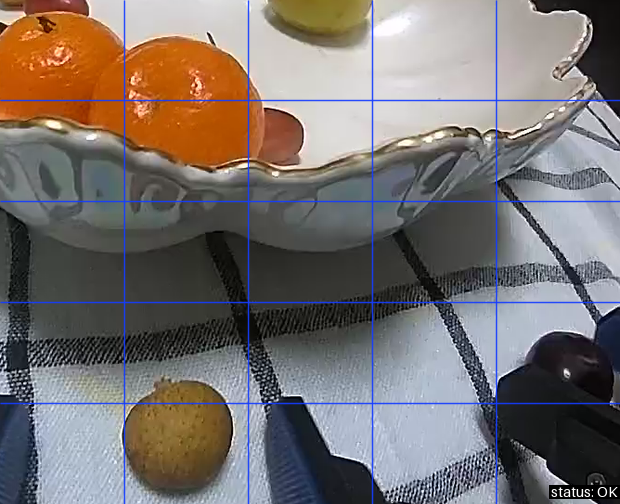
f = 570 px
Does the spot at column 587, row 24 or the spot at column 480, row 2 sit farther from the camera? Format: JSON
{"estimate": "spot at column 480, row 2"}
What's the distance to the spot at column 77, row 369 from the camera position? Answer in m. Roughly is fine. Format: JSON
{"estimate_m": 0.12}
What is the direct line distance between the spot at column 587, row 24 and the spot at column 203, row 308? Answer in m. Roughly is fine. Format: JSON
{"estimate_m": 0.16}
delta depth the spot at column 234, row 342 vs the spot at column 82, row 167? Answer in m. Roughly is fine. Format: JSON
{"estimate_m": 0.06}
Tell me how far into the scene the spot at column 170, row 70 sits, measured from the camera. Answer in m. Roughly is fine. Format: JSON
{"estimate_m": 0.13}
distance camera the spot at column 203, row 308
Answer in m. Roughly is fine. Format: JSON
{"estimate_m": 0.15}
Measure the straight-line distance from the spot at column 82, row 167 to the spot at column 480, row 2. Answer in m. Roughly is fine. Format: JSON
{"estimate_m": 0.20}
